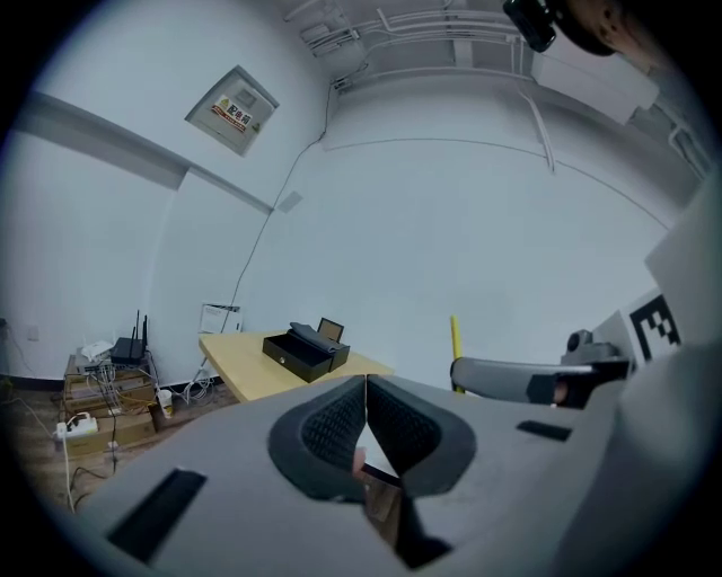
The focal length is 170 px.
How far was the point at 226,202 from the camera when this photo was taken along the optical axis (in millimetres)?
865

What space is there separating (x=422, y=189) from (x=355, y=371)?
38.67 inches

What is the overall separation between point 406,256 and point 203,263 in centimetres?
122.6

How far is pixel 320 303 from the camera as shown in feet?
3.233

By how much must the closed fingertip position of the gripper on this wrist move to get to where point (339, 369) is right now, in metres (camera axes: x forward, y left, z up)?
(0.525, 0.096, -0.270)

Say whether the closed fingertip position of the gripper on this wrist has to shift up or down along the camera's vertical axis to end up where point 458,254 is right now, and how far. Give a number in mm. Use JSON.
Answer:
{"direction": "up", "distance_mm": 214}

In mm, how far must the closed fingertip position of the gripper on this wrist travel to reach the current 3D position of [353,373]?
595

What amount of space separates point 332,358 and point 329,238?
28.57 inches

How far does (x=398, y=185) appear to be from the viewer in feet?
2.965

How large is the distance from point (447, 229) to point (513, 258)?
0.350m

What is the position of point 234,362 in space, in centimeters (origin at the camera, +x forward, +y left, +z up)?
(43.1, 39.3, -23.1)

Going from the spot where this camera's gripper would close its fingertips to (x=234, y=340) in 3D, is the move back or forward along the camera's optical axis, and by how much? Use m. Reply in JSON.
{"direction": "forward", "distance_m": 0.446}

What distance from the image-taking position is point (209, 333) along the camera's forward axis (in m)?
0.927

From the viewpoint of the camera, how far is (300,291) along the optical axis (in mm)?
1057

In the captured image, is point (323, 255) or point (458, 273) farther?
point (323, 255)

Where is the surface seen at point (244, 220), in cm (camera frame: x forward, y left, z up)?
(101.8, 82.5, 47.9)

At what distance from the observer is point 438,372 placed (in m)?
0.698

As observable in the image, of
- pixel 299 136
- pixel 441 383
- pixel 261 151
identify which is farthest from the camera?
pixel 299 136

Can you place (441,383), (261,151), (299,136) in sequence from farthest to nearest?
(299,136)
(261,151)
(441,383)

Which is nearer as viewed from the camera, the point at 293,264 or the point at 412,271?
the point at 412,271

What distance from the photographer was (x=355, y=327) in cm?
88.4

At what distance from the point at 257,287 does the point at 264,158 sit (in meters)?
0.977

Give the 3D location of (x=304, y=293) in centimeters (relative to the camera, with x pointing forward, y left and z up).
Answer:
(104.4, 36.2, -3.6)

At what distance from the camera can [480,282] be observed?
68.2 cm

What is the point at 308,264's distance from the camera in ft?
3.489

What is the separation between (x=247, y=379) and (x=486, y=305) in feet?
3.043

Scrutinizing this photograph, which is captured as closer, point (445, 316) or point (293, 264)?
point (445, 316)
